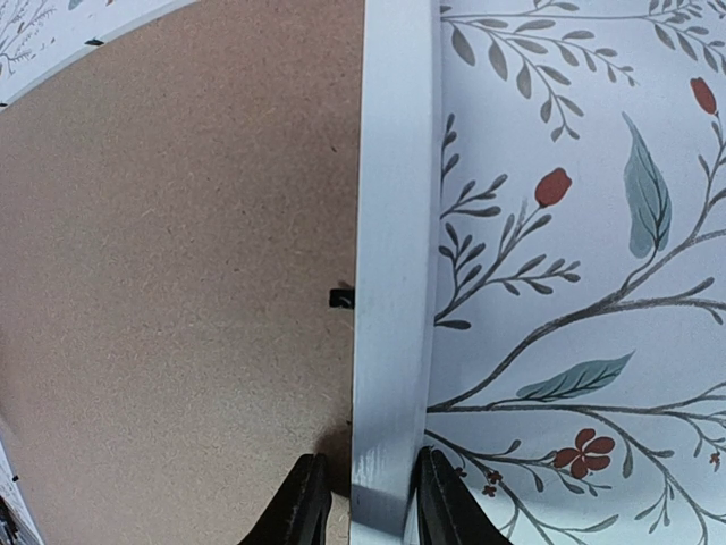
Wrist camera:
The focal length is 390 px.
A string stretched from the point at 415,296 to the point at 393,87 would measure 4.5 cm.
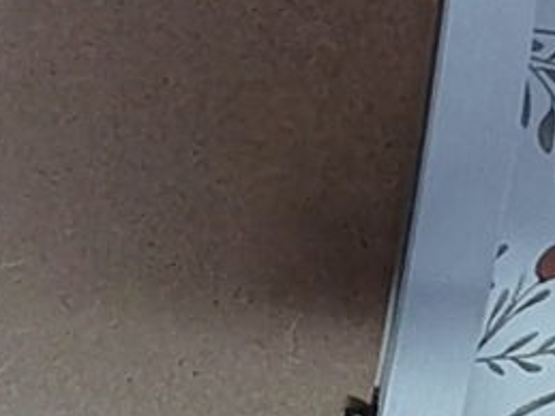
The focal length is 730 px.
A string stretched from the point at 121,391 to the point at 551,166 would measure 9.2 cm.
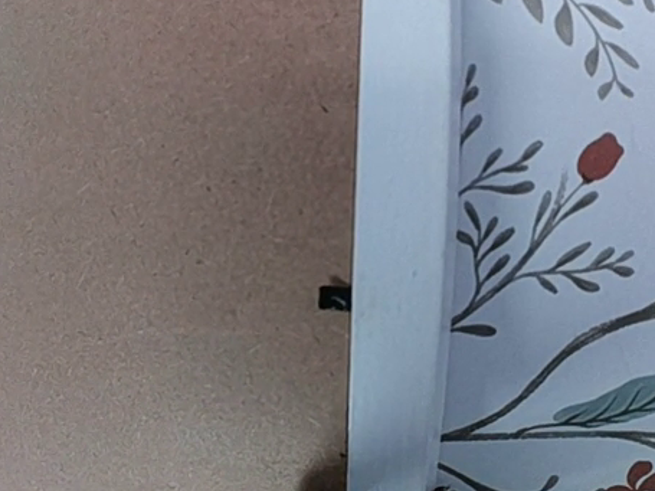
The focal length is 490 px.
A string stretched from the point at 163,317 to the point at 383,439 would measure 5.3 cm.
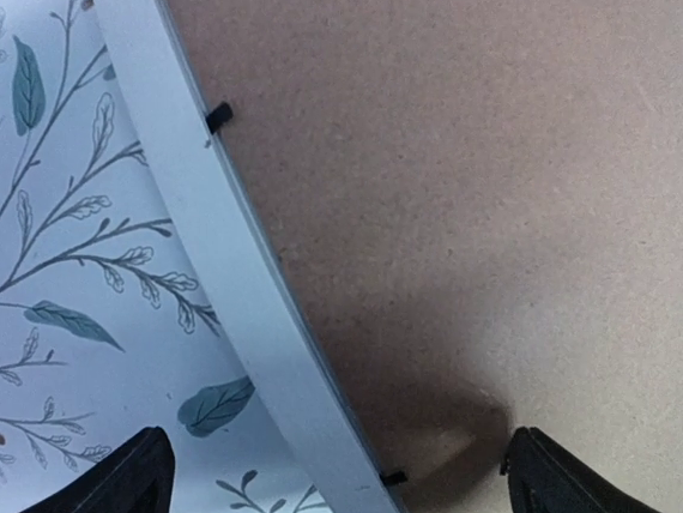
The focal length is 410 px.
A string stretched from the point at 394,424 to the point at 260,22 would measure 10.3 cm.
